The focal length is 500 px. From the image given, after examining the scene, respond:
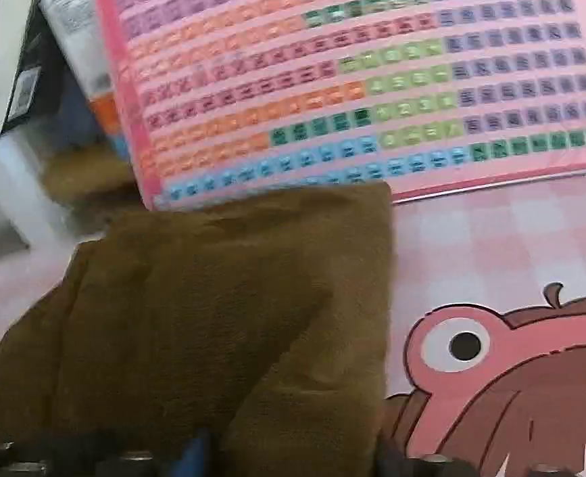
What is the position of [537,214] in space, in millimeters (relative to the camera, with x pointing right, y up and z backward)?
(128, 16, -245)

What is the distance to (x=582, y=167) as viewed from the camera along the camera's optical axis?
0.26 meters

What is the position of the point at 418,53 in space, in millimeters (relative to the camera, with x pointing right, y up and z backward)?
(69, 105, -264)

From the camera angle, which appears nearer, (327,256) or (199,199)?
(327,256)

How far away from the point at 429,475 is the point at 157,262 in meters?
0.13

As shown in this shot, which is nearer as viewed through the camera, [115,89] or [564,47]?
[564,47]

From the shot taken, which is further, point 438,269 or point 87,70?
point 87,70

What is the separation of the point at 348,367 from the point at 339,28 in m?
0.21

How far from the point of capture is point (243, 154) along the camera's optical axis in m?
0.30

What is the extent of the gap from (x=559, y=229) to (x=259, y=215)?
0.15m

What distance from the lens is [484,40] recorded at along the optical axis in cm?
25.5

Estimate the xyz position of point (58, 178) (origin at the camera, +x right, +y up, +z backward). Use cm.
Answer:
(-20.2, 5.8, -40.5)

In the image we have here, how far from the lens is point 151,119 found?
30.2cm

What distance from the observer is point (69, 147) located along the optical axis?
0.44 m

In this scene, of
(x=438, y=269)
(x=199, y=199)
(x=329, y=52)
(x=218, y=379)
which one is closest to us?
(x=218, y=379)

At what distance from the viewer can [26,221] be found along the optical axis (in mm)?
396

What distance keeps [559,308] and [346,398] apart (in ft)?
0.43

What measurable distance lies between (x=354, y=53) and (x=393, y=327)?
0.15m

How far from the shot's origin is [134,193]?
0.41 m

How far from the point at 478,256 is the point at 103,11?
27.1cm

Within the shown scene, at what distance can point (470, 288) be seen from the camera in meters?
0.22

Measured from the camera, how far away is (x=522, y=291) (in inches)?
8.22

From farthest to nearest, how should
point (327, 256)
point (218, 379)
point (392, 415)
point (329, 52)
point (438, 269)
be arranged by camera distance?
point (329, 52) > point (438, 269) > point (392, 415) > point (327, 256) > point (218, 379)
